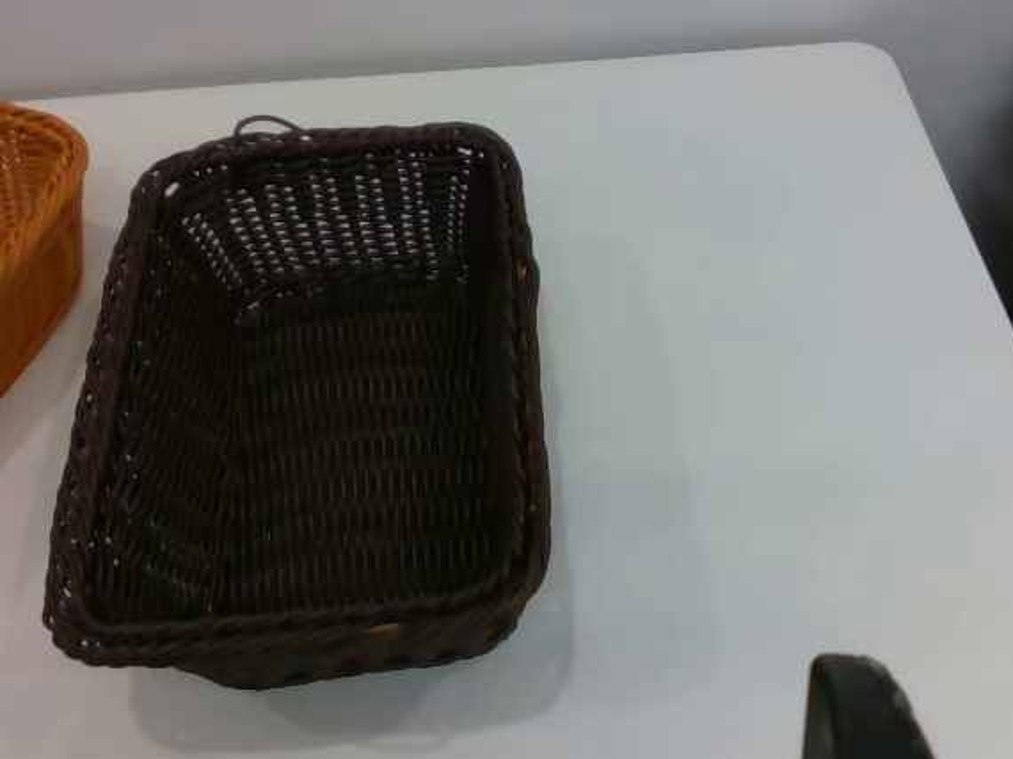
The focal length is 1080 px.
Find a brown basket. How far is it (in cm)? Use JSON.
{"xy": [306, 487], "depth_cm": 56.2}
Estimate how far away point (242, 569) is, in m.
0.534
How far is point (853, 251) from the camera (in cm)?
66.2
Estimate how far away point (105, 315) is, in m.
0.526
